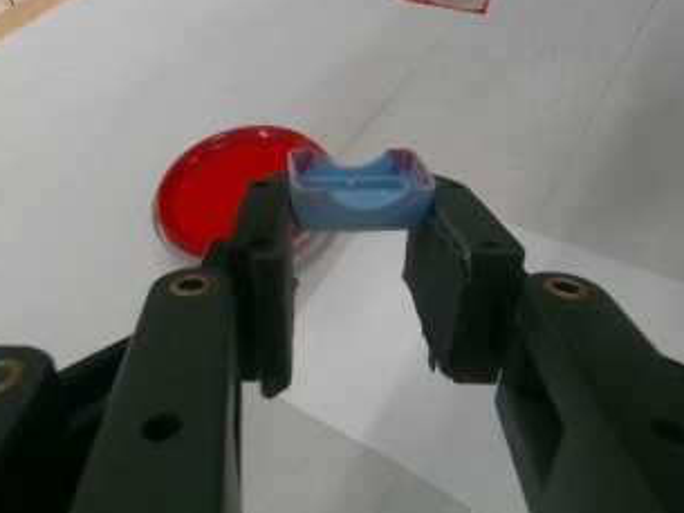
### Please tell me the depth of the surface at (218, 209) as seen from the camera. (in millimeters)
201 mm.

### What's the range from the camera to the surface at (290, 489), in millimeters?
145 mm.

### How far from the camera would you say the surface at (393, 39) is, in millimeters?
290 mm.

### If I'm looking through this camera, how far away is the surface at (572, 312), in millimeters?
72 mm.

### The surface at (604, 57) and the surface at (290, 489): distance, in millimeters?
258 mm.

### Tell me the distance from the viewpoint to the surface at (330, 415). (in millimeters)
157 mm.

